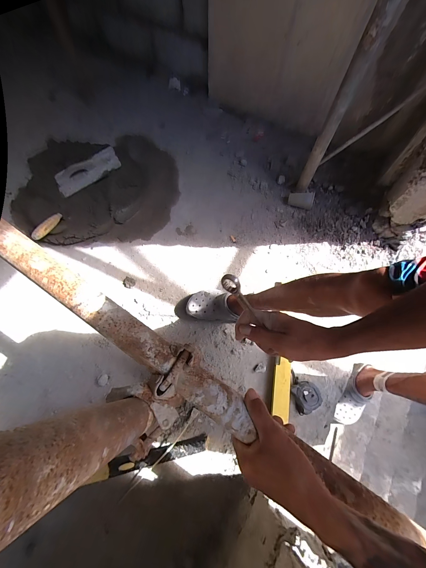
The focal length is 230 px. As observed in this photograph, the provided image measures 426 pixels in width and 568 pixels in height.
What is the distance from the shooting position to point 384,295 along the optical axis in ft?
1.21

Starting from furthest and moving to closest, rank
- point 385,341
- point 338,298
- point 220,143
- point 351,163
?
point 220,143
point 351,163
point 338,298
point 385,341

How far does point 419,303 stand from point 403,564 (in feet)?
0.83

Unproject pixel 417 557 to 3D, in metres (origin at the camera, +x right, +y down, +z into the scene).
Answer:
(0.194, 0.259, 0.221)

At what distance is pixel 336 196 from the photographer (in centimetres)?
98.8

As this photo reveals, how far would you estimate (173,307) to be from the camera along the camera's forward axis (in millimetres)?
855

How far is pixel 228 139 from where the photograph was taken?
1146 millimetres

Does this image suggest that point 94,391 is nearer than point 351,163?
Yes

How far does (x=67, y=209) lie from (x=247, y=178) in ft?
2.57

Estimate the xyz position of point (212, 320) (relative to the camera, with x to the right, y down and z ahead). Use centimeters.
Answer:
(-0.2, 13.0, 82.8)

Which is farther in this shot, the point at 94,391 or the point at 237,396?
the point at 94,391

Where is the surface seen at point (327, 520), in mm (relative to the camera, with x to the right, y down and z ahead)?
(115, 238, 234)

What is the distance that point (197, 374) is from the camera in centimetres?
32.1

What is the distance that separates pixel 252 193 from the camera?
104.5 centimetres

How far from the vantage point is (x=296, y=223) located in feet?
3.22

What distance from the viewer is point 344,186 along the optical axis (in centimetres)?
104.4

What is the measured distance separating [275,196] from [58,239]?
2.998 feet

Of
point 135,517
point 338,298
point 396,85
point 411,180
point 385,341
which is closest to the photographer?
point 385,341

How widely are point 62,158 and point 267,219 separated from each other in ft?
2.99

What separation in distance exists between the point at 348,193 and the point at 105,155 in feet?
3.43

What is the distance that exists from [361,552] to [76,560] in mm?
750

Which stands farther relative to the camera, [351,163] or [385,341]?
[351,163]

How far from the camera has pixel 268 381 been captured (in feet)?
1.62
